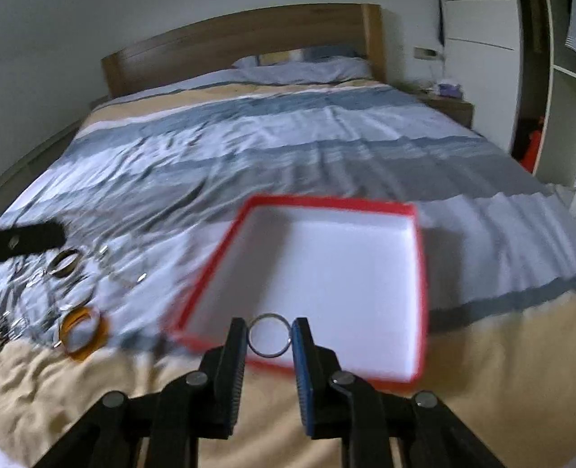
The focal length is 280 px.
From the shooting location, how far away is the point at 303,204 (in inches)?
13.16

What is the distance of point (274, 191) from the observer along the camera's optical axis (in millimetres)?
431

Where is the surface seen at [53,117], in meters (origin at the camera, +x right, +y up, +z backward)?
(-1.693, 0.909, -1.352)

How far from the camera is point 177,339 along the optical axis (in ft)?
0.79

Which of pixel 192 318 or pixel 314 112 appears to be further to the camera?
pixel 314 112

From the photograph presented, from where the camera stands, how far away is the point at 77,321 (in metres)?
0.26

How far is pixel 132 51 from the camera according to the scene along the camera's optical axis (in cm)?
134.0

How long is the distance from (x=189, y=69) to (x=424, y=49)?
156.2 cm

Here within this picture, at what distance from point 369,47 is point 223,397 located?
187.7 centimetres

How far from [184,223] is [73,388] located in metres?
0.28

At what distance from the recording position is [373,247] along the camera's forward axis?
30.7cm

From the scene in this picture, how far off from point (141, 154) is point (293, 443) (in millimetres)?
790

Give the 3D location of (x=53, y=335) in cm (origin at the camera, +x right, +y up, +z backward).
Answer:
(-30.3, -12.7, -24.4)

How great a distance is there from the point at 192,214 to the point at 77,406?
1.039ft

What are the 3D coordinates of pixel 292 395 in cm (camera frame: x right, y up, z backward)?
(0.5, -12.9, -19.5)

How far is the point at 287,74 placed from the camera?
1.30 meters

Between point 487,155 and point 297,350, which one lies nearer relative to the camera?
point 297,350

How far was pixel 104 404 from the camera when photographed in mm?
55

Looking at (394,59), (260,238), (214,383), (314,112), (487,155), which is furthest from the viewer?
(394,59)

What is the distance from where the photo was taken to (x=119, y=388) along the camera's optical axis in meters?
0.20

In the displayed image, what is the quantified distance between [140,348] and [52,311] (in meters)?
0.19

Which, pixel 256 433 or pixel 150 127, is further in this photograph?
pixel 150 127

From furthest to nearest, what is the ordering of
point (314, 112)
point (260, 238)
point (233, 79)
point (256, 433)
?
1. point (233, 79)
2. point (314, 112)
3. point (260, 238)
4. point (256, 433)
